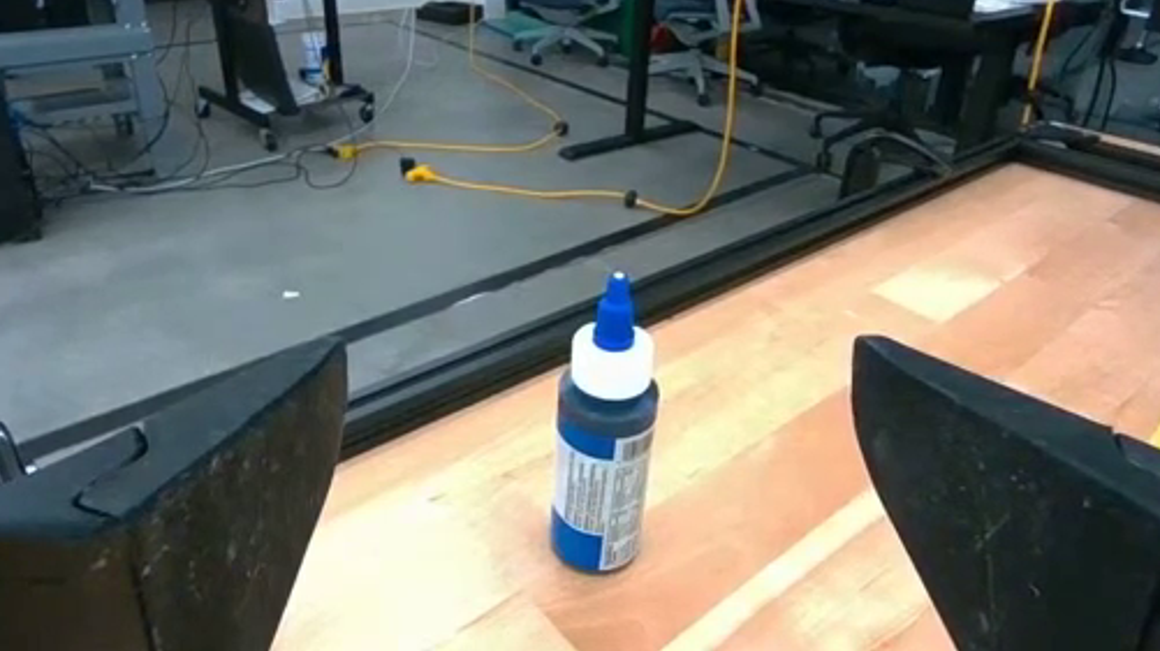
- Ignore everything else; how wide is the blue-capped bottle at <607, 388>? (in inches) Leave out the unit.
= 1.2
